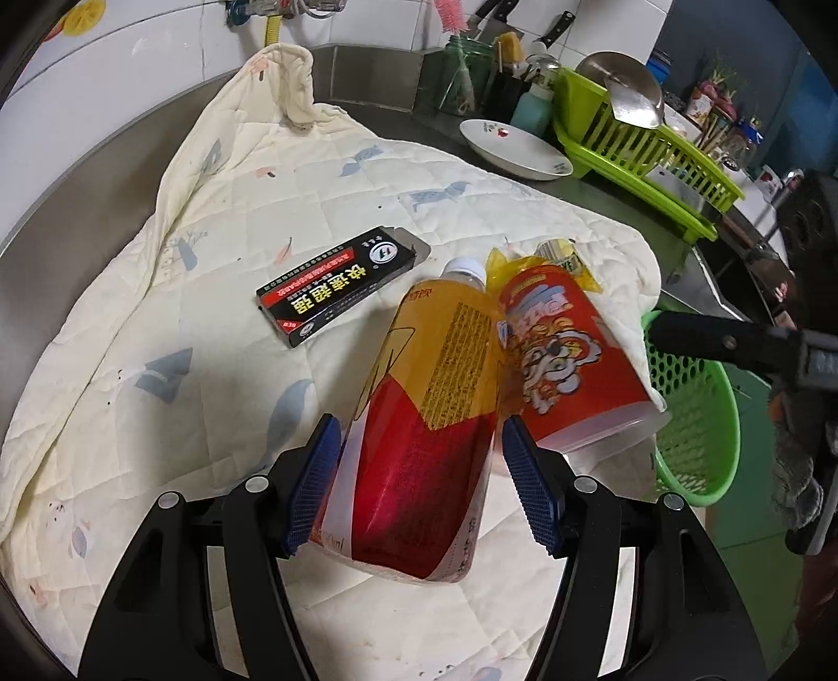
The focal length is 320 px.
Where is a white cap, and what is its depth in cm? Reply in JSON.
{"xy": [466, 267], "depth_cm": 19.8}
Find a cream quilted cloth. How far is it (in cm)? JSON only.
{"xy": [157, 314], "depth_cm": 18.2}
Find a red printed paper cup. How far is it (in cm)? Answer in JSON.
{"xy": [570, 361], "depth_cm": 14.1}
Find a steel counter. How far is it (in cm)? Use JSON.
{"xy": [408, 125], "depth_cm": 44.3}
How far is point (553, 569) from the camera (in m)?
0.146
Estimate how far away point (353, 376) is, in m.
0.193
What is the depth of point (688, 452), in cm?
35.9
